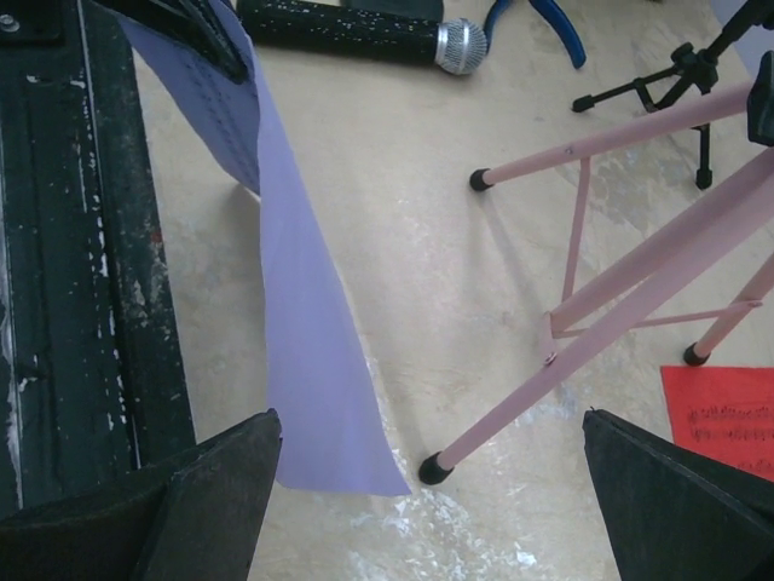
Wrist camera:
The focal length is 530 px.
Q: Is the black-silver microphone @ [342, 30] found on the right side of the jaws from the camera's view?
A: no
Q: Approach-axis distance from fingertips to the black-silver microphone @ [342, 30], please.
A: around 44.0 centimeters
